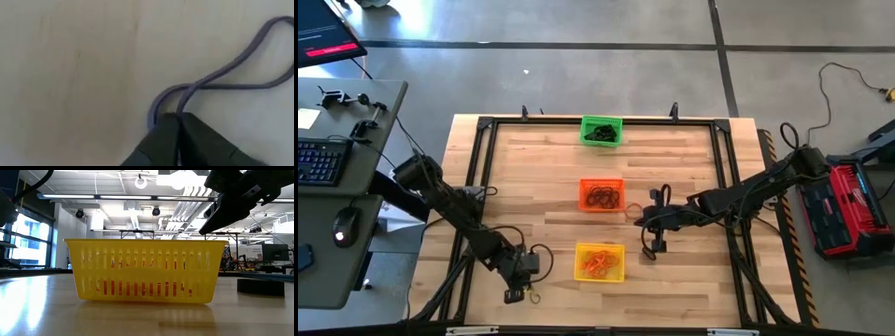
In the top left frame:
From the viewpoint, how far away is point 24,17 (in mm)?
79

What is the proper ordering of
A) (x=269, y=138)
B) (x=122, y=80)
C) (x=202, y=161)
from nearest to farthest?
(x=202, y=161), (x=122, y=80), (x=269, y=138)

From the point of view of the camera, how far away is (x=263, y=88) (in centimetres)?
10.9

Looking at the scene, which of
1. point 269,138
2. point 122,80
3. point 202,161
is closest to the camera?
point 202,161

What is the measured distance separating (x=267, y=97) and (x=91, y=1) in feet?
0.25

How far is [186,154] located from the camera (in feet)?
0.28

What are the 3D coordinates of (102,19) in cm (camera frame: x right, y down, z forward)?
(-1.3, -1.9, 8.6)

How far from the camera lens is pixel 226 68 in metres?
0.10

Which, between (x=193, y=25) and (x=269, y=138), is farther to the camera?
(x=269, y=138)

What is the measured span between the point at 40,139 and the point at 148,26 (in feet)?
0.16

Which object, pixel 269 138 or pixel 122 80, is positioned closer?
pixel 122 80

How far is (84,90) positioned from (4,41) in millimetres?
26

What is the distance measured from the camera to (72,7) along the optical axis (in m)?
0.08

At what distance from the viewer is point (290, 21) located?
107 mm

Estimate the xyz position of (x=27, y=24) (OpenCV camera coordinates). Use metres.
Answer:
(-0.033, -0.016, 0.080)

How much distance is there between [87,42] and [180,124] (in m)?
0.04

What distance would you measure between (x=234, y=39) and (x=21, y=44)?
0.07m

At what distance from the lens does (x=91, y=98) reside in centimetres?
9.0

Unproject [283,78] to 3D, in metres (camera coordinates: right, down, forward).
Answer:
(0.054, -0.002, 0.111)

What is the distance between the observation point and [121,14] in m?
0.09

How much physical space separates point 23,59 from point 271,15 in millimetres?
86

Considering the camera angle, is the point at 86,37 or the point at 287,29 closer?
the point at 86,37

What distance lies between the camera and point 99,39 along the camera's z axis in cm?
8.7
